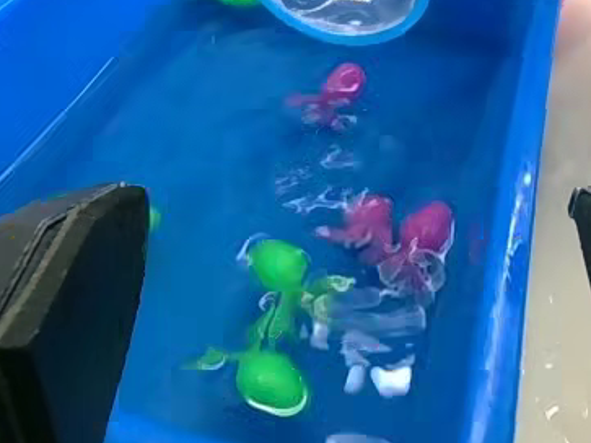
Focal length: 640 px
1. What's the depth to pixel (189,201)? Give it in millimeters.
Close to 241 millimeters.
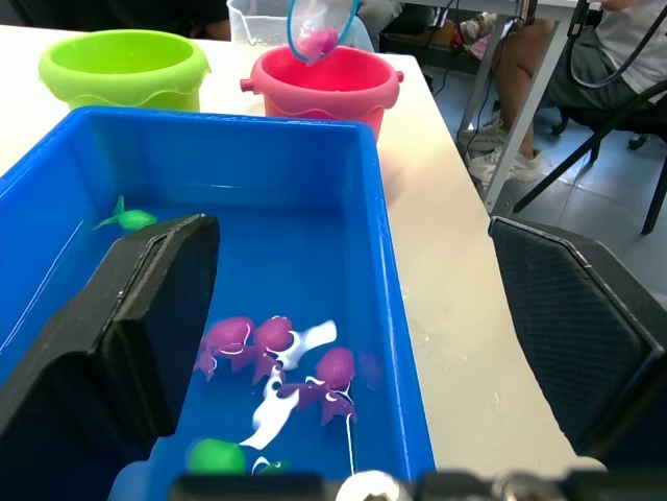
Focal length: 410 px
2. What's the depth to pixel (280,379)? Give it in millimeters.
Close to 189 millimeters.
